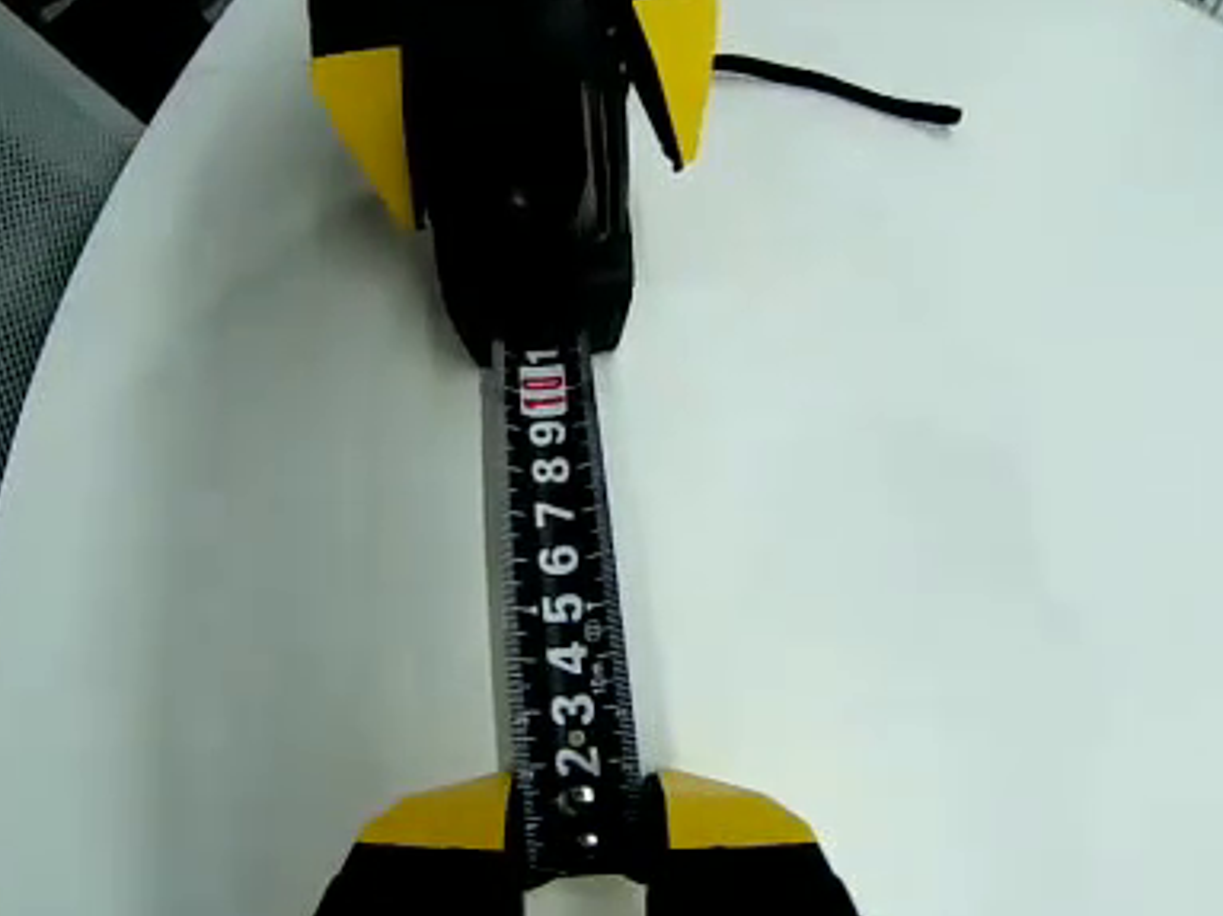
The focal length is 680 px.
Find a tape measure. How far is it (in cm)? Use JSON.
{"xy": [576, 777], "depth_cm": 11.4}
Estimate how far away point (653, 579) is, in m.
0.14
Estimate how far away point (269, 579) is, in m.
0.15
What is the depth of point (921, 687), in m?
0.13
